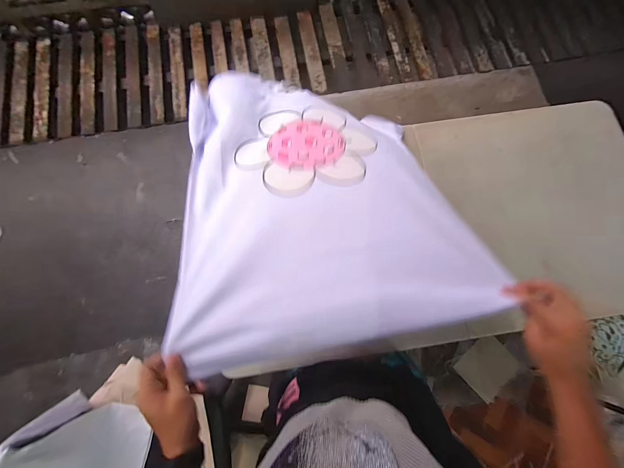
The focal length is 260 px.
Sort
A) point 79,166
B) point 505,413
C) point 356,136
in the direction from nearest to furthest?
point 356,136 → point 505,413 → point 79,166

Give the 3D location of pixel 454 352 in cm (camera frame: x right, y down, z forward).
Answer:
(70.2, 58.7, 130.8)

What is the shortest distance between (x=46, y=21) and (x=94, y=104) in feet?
2.178

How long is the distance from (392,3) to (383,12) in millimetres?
93

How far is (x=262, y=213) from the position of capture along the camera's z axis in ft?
1.624

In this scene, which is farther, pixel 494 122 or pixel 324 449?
pixel 494 122

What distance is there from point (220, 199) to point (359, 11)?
2017 millimetres

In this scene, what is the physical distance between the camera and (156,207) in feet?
4.930

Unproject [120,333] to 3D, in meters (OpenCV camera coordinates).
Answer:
(-0.972, 0.503, 1.342)

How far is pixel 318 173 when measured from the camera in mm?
532

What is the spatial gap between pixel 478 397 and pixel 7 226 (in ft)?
8.765

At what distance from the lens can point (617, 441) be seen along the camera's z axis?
104.8cm

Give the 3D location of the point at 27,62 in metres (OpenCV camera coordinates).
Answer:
(-1.804, -1.087, 1.678)

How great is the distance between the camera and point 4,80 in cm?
164.4

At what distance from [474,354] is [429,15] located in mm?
2260

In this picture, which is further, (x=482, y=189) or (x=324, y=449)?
(x=482, y=189)

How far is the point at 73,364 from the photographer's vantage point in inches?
51.42

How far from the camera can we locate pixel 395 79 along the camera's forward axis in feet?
5.841

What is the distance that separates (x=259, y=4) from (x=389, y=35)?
0.941m

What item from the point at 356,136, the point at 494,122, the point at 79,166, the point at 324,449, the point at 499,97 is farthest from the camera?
the point at 499,97

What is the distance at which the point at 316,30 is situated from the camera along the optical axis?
5.968 ft

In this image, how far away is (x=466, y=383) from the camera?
4.181ft

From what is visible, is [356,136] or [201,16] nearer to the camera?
[356,136]
